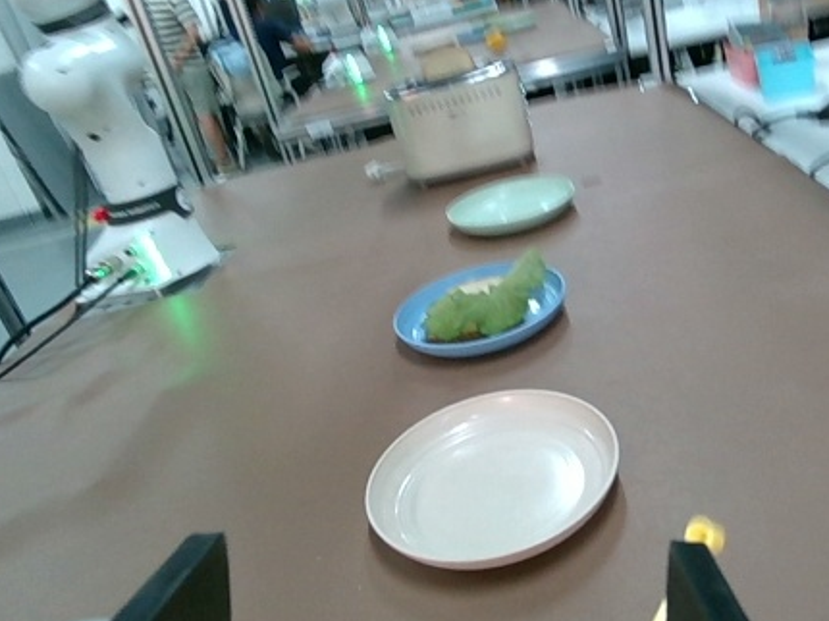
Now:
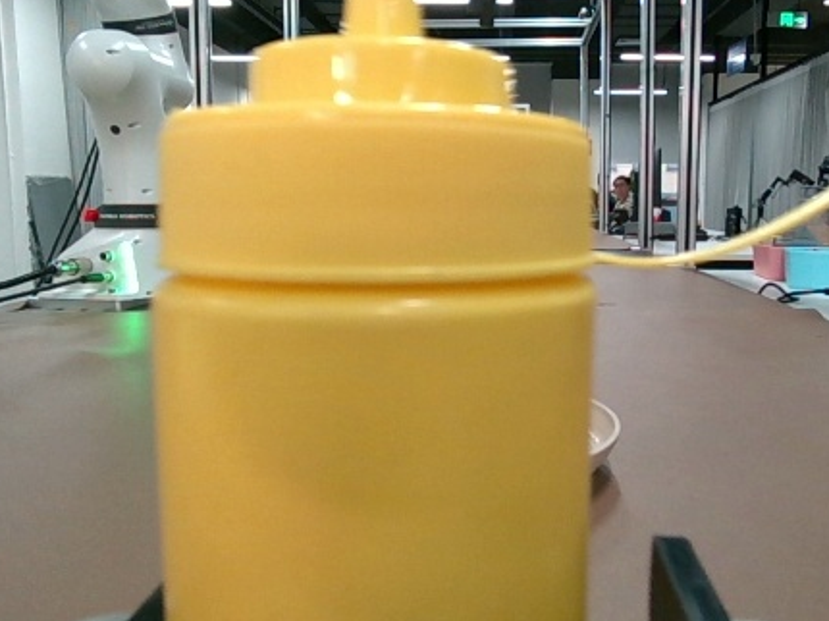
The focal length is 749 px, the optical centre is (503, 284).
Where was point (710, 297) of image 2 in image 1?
[688, 146]
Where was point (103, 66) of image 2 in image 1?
[61, 85]
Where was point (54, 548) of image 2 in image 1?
out of view
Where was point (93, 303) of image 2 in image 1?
[135, 295]
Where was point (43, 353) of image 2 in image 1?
[132, 395]
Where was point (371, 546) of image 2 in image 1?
out of view
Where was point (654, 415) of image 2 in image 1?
[647, 385]
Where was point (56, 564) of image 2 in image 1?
out of view
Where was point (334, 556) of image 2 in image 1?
out of view
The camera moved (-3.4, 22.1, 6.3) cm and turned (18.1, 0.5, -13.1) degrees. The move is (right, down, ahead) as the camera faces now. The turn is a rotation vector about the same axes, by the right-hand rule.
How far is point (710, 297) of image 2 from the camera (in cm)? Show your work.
Match in image 1: (688, 146)
Lens distortion: small
Corrected for the turn = (688, 146) rotated by (-18.1, -0.5, 13.1) degrees = (681, 428)
Disparity in y = 428 − 297 = 131 px
Pixels from centre = 428 − 284 = 144 px
Depth = (focal length × move down − pixels from centre × move ahead) ÷ disparity = (749 × 22.1 − 144 × 6.3) ÷ 131 = (16552.9 − 907.2) ÷ 131 = 15645.7 ÷ 131 = 119.4 cm
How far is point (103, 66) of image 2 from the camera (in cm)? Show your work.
Match in image 1: (61, 85)
Lens distortion: small
Corrected for the turn = (61, 85) rotated by (-18.1, -0.5, 13.1) degrees = (103, 233)
Disparity in y = 233 − 66 = 167 px
Pixels from centre = 233 − 284 = -51 px
Depth = (focal length × move down − pixels from centre × move ahead) ÷ disparity = (749 × 22.1 − (-51) × 6.3) ÷ 167 = (16552.9 − (-321.3)) ÷ 167 = 16874.2 ÷ 167 = 101.0 cm
